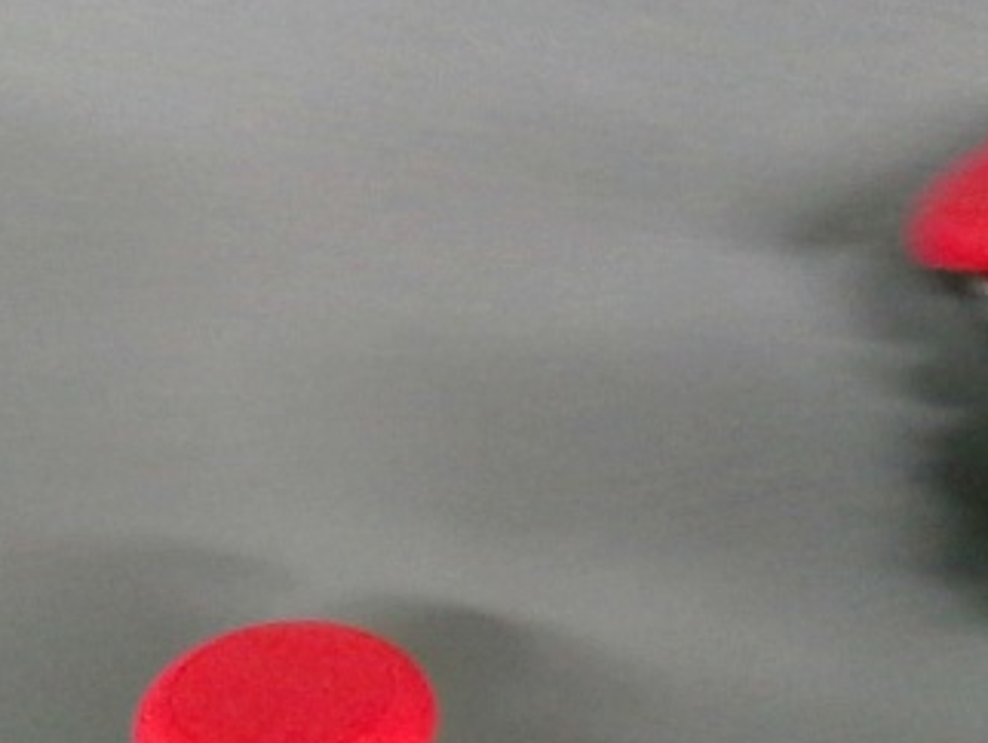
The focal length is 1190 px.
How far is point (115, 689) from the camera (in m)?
0.220
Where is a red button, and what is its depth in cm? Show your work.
Location: (280, 726)
Edge pixels: (136, 726), (434, 726)
Span in pixels = 434 − 136 = 298 px
True span ≈ 3.7 cm
Depth = focal length × true span / span in pixels = 1190 × 3.7 / 298 = 14.8 cm
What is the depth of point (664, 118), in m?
0.172
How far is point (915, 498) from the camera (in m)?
0.186
